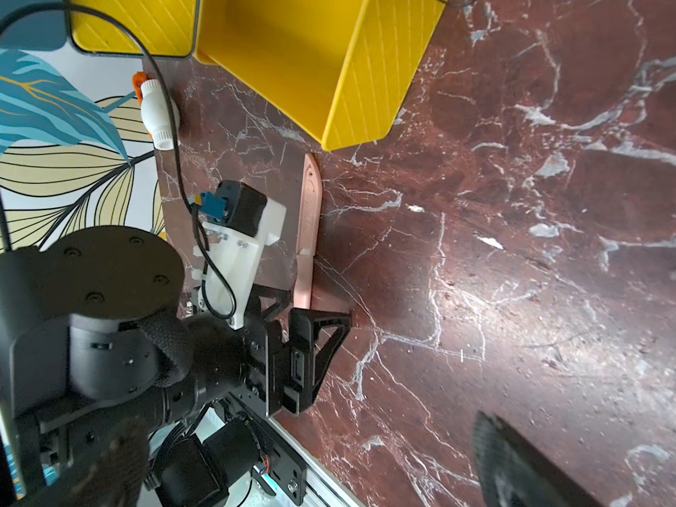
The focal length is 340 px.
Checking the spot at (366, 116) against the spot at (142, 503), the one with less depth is the spot at (366, 116).
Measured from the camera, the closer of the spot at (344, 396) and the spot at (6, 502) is the spot at (6, 502).
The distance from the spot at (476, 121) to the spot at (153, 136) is 35.2 centimeters.
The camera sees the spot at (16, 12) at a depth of 13.8 centimeters.
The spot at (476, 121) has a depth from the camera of 19.7 centimeters.
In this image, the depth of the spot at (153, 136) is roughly 37.8 centimeters.
